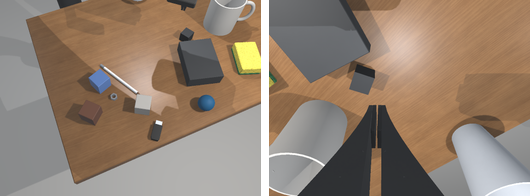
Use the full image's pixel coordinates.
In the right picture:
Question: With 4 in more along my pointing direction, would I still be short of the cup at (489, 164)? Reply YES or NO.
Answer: NO

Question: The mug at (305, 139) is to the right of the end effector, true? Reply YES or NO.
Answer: NO

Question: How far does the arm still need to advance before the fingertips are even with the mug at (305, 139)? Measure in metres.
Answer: Around 0.059 m to go.

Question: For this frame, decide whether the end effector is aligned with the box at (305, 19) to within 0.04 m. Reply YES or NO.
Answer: NO

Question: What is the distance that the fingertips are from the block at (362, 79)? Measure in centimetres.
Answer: Distance is 12.0 cm.

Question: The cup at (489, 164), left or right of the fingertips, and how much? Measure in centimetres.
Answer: Roughly 14.9 cm right.

